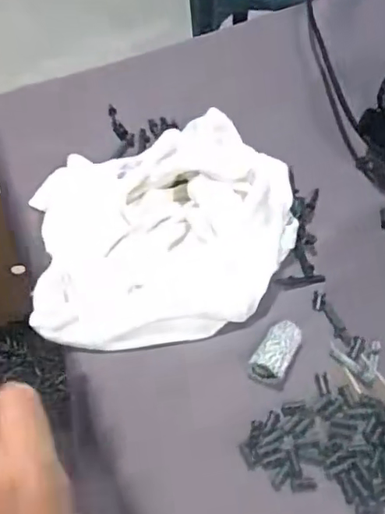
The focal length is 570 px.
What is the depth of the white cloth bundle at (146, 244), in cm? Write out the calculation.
Edges: (29, 205), (293, 205)
Physical size ~ 20.2 cm
Size in pixels = 293 - 29 = 264 px
Distance = focal length * physical size / size in pixels = 570 * 20.2 / 264 = 43.6 cm
